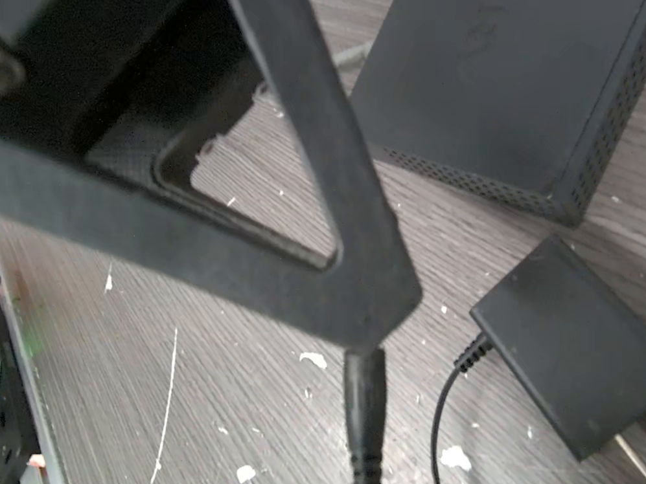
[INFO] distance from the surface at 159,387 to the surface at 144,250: 21.9 cm
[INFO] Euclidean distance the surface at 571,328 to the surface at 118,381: 27.6 cm
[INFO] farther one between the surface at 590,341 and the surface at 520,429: The surface at 520,429
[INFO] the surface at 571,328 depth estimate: 10.8 cm
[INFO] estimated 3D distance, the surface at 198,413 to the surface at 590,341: 19.7 cm
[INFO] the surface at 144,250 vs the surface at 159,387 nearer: The surface at 144,250
